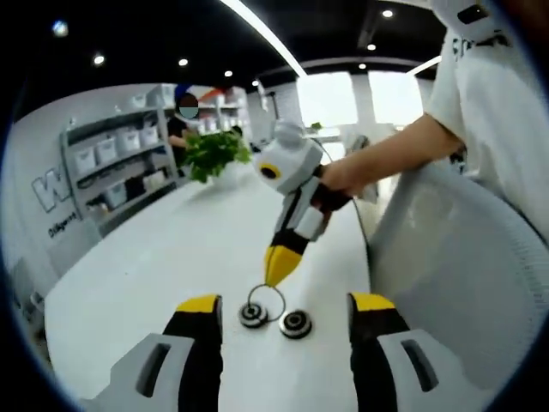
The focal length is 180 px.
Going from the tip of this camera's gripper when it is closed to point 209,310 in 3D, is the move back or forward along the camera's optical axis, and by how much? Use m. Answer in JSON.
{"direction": "back", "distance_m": 0.032}

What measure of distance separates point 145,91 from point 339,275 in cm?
350.9

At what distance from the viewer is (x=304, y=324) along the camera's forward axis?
202 mm

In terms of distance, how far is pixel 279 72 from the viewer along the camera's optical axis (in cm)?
388.5

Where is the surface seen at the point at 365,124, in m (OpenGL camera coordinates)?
(2.153, 2.203, -3.875)

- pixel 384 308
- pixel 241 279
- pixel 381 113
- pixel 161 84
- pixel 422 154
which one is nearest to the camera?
pixel 384 308

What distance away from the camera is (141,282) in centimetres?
32.7

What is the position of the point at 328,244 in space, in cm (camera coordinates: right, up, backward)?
(10.0, -6.9, -37.0)

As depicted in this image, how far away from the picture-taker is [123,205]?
59.82 inches

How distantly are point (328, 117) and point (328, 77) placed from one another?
1.14m

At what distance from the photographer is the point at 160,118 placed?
184.2 cm

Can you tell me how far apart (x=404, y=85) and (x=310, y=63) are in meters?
2.45

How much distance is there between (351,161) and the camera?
0.24 metres

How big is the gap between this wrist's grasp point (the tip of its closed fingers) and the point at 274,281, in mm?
76

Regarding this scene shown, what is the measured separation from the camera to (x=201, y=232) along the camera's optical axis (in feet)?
1.71

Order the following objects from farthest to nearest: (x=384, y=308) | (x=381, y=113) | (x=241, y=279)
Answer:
(x=381, y=113) > (x=241, y=279) > (x=384, y=308)

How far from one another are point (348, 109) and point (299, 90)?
1.37 meters

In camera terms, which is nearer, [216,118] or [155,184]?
[155,184]

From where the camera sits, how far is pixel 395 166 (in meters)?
0.23

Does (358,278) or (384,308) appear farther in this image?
(358,278)

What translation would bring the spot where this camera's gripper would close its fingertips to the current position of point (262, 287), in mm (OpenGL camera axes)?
(-34, -73, -178)

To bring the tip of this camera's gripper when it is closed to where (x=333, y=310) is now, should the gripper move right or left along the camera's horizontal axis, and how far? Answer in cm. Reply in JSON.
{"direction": "right", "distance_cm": 7.3}

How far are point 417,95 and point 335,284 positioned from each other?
523.4cm

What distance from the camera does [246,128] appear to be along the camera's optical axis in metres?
4.01

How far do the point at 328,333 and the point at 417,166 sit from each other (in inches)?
11.27

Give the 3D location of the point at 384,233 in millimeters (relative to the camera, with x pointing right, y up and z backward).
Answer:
(194, -40, -300)

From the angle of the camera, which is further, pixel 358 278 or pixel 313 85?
pixel 313 85
